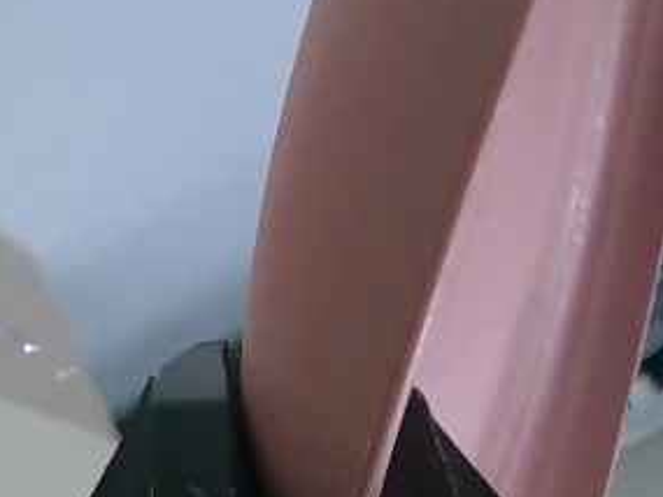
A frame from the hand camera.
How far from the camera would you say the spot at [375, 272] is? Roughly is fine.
0.06 m
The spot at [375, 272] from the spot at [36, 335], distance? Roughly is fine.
0.71 m
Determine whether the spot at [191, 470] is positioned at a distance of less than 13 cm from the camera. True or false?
true
